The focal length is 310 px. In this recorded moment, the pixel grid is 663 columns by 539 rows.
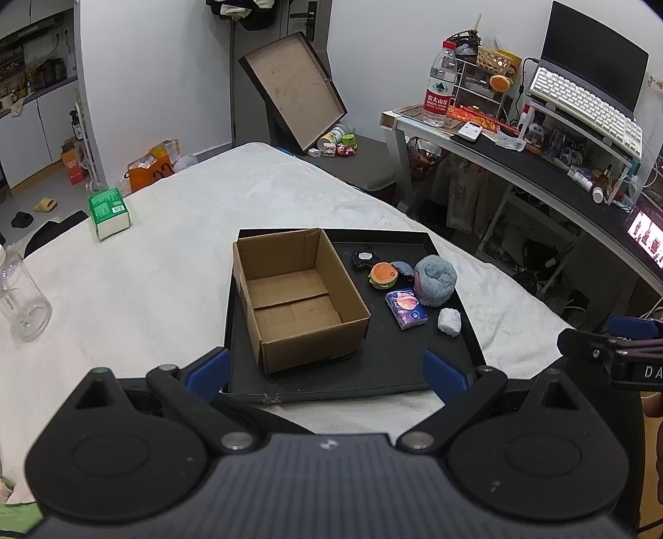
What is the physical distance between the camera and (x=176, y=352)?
1.438 ft

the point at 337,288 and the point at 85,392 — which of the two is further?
the point at 337,288

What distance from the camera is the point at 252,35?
4.272ft

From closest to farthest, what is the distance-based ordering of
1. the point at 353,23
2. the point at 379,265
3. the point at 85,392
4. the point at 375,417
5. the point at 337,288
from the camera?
the point at 85,392, the point at 375,417, the point at 337,288, the point at 379,265, the point at 353,23

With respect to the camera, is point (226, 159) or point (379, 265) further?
point (226, 159)

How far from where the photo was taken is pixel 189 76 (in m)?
1.374

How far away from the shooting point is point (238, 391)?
0.410 m

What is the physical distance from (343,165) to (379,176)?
0.429 ft

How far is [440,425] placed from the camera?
0.064 metres

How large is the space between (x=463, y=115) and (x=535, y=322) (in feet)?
1.942

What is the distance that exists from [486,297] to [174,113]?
1.789m

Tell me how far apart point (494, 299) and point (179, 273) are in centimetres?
64.1

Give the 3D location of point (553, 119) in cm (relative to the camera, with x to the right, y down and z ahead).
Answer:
(67.1, -47.0, 64.1)

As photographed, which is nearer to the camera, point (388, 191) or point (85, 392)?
point (85, 392)

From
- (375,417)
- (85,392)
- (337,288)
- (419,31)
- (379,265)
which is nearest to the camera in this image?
(85,392)

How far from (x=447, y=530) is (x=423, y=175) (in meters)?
1.005

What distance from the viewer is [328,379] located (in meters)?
0.440

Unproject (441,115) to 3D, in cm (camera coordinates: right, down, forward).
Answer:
(27.0, -38.4, 62.4)

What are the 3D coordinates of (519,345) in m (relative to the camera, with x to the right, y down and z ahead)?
(0.373, 0.133, 0.509)

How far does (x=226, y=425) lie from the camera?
2.53 inches

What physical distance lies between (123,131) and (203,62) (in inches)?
24.21

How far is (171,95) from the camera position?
1.359 m

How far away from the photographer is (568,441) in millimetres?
47
